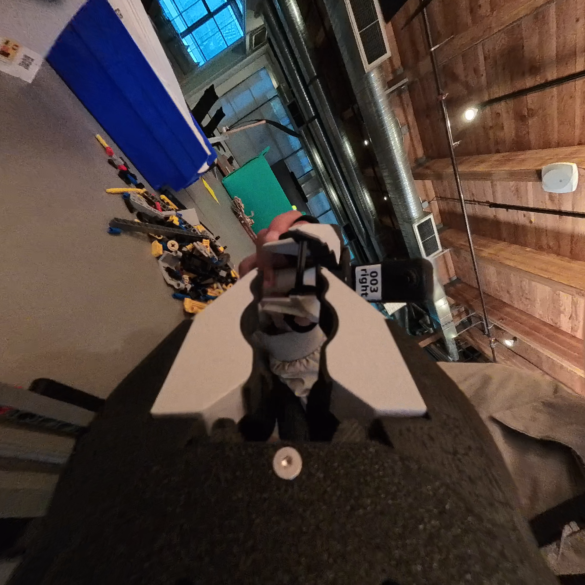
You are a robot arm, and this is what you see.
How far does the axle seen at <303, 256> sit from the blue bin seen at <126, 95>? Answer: Around 36.4 cm
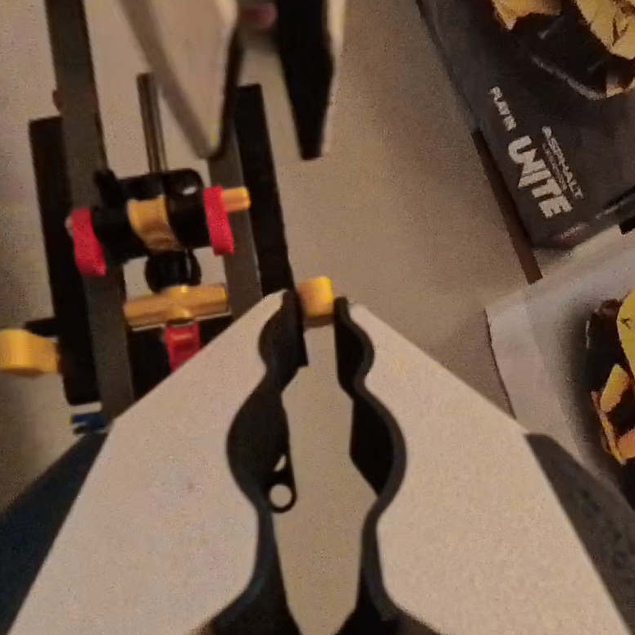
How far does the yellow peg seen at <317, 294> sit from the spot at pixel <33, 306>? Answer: Around 10.5 cm
